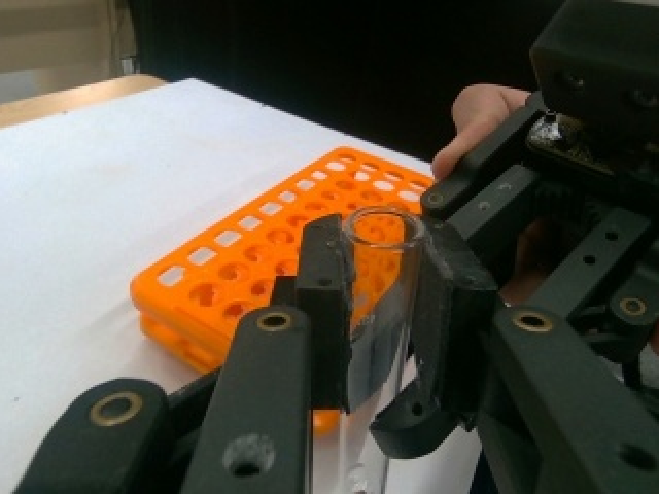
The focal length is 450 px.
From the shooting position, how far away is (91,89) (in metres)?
0.593

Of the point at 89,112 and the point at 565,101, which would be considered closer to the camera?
the point at 565,101

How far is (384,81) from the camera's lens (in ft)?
3.703

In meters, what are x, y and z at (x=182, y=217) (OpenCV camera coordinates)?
(-0.120, -0.024, 0.364)

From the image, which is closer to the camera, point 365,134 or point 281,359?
point 281,359

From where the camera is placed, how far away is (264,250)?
0.270 m

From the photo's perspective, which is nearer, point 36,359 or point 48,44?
point 36,359

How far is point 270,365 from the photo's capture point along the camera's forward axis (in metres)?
0.064

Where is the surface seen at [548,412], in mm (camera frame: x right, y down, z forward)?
(27, 20, 54)

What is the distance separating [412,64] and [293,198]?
878mm

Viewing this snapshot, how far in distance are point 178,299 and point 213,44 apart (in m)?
1.374

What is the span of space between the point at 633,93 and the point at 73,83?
6.429ft

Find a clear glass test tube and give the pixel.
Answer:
(384,309)

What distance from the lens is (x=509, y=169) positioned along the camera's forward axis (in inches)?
5.76

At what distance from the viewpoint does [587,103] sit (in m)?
0.129

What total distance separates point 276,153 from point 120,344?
27.9cm

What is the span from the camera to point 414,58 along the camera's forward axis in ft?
3.484

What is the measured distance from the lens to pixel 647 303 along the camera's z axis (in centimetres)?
10.3
